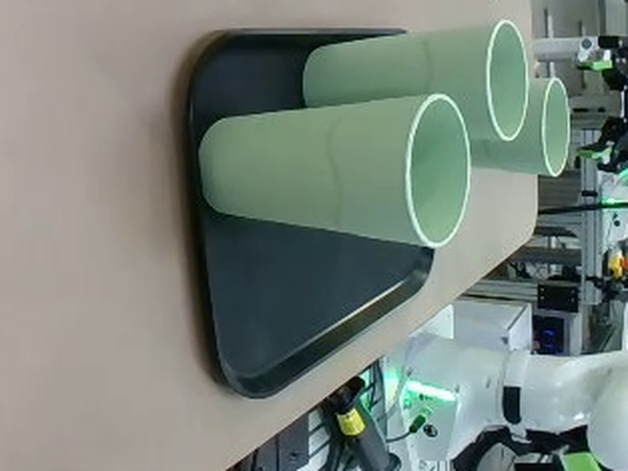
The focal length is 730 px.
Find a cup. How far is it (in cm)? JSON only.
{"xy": [478, 65], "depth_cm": 47.0}
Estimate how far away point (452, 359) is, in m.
1.039
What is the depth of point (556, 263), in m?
2.667
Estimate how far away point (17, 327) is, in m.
0.346
